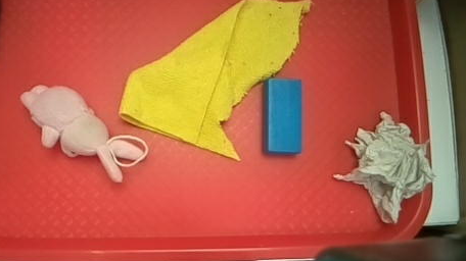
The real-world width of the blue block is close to 3.2cm.
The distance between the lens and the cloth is 26.8cm.
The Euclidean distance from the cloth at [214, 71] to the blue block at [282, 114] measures 6.6cm.
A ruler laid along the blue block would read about 6.2cm.
